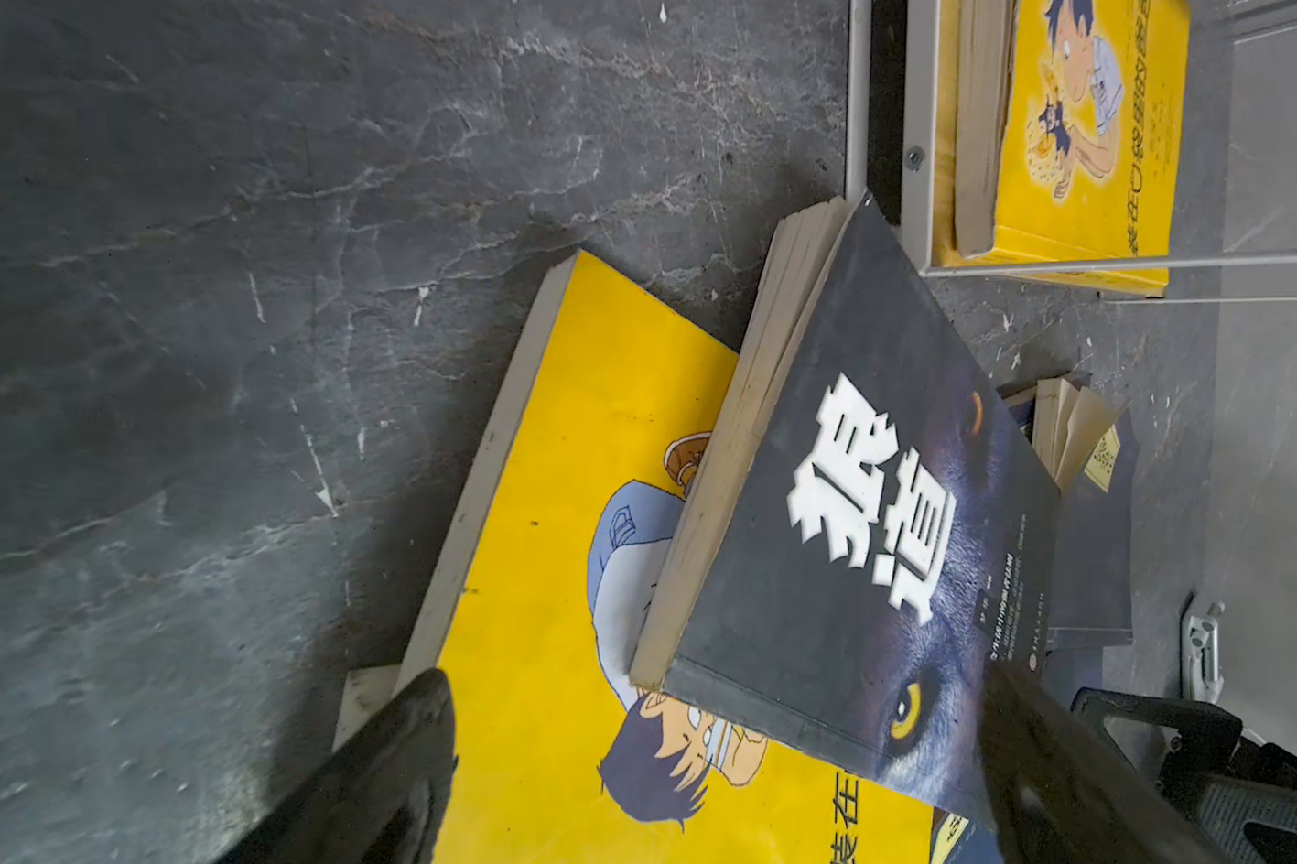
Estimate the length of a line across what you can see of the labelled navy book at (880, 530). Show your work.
Physical span: about 14.5 cm
Edge pixels: (806, 751), (950, 323)
Span in the image = sqrt((950 - 806)^2 + (751 - 323)^2) = 452 px
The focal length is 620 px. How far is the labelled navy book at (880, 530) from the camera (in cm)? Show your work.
Distance from the camera = focal length * physical span / span in the image = 620 * 14.5 / 452 = 19.9 cm
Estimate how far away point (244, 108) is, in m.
0.119
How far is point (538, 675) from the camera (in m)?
0.137
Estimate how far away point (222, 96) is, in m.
0.117
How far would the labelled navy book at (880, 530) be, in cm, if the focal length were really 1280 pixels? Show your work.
Distance from the camera = focal length * physical span / span in the image = 1280 * 14.5 / 452 = 41.1 cm
